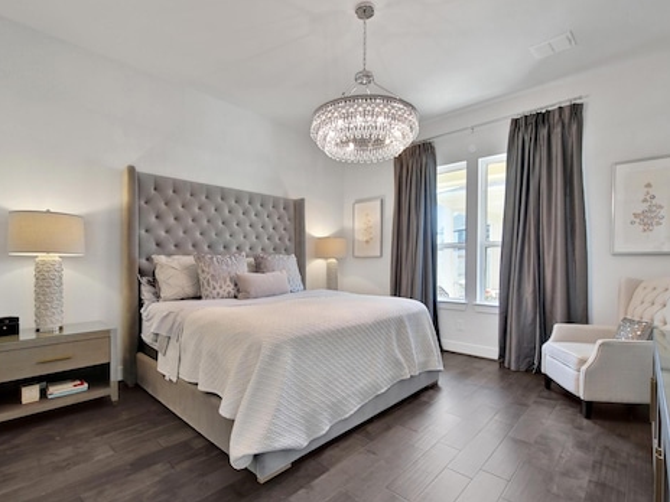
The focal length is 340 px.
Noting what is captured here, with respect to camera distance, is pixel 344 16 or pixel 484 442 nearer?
pixel 484 442

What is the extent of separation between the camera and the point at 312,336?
1.83m

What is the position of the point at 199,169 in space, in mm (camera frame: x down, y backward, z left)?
(-851, -3633, 1440)

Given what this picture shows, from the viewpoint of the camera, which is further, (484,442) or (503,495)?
(484,442)

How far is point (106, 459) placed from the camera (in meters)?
1.78

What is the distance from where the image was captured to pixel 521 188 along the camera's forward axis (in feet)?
11.5

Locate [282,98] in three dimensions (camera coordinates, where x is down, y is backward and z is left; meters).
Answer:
(-1.64, -3.77, 0.58)

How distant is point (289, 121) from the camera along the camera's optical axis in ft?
14.4

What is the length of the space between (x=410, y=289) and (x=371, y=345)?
2.16 meters

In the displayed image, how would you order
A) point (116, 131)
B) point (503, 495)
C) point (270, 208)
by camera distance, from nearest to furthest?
point (503, 495) < point (116, 131) < point (270, 208)

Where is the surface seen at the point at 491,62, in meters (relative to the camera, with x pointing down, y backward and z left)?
(-1.64, -3.09, -1.38)

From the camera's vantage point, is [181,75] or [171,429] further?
[181,75]

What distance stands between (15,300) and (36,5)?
210cm

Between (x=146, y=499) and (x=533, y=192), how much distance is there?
3897mm

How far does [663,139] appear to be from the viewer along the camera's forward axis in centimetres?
291

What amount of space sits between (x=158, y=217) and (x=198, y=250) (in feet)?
1.62

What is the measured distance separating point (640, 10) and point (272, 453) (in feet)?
12.2

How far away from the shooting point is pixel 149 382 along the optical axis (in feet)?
8.68

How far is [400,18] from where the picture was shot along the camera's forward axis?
2.53 metres

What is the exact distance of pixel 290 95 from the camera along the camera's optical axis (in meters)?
3.71

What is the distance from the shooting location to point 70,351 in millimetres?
2270

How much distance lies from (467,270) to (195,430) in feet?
10.8

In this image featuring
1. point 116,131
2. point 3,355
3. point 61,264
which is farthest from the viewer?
point 116,131
